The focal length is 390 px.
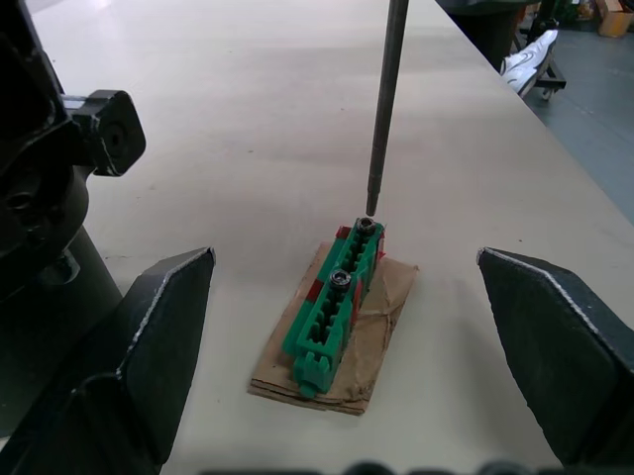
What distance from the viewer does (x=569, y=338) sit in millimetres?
65

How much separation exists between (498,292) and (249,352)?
0.06 metres

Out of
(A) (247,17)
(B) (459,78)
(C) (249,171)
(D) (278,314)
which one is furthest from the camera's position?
(A) (247,17)

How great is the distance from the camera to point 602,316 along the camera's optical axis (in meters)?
0.06

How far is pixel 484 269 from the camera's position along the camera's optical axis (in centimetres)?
9.8

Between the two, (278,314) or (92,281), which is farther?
(278,314)

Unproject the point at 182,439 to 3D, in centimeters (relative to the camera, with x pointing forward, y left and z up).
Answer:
(8.1, 2.8, -4.3)

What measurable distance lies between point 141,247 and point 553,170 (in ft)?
0.51

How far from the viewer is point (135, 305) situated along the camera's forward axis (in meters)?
0.07

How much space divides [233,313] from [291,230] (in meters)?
0.04

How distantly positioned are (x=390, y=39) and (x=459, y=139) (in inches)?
4.68

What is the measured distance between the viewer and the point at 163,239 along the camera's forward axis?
0.13 m

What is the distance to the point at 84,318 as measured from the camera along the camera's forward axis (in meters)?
0.08

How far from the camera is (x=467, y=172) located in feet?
0.50

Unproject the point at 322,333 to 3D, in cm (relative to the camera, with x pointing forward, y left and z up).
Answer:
(8.7, -0.1, -2.2)

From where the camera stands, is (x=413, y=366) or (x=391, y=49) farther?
(x=413, y=366)

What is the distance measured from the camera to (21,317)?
6.6 cm

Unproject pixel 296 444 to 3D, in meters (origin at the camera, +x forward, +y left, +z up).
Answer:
(0.080, 0.004, -0.043)

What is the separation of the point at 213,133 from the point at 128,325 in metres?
0.14

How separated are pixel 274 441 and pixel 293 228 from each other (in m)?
0.07

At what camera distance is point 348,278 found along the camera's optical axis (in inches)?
3.62

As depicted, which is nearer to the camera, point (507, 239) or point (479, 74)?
point (507, 239)

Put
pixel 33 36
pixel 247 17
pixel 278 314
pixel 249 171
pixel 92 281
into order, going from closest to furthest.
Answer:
pixel 33 36 → pixel 92 281 → pixel 278 314 → pixel 249 171 → pixel 247 17
